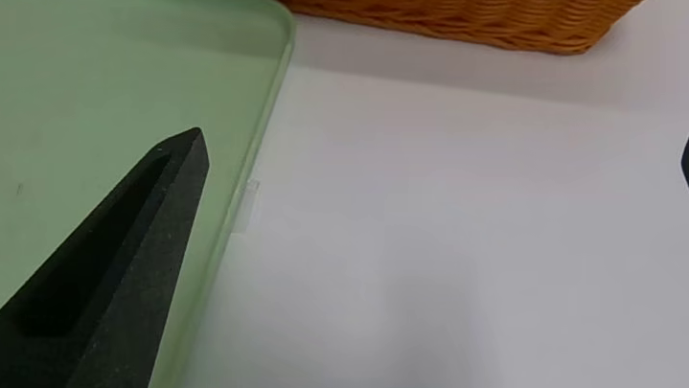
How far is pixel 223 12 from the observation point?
1.280 ft

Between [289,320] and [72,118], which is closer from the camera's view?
[289,320]

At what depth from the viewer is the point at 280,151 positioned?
0.330 metres

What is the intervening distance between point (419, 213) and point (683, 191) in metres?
0.143

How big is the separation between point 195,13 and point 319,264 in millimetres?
195

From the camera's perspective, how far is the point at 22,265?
0.935ft

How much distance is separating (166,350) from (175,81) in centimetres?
16.0

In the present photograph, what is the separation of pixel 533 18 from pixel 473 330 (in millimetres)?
185

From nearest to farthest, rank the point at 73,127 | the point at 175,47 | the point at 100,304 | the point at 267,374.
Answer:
the point at 100,304, the point at 267,374, the point at 73,127, the point at 175,47

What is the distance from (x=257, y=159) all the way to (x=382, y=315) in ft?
0.354

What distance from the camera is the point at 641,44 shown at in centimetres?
38.7

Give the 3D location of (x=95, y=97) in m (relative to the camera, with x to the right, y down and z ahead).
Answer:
(-0.135, -0.053, 0.350)

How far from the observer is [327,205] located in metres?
0.309

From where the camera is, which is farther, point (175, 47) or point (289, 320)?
point (175, 47)

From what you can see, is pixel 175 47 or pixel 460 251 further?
pixel 175 47

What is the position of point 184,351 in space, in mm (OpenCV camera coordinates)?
(-65, 64, 260)

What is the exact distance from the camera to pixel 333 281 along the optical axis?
0.928 ft

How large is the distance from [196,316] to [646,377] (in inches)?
7.52

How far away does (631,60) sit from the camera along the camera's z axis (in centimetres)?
37.8

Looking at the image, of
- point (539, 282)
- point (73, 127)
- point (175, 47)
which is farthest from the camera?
point (175, 47)

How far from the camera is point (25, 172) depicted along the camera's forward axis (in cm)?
31.7

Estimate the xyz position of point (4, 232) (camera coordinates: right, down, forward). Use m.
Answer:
(-0.154, 0.017, 0.295)

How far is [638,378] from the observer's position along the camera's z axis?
25.4 cm
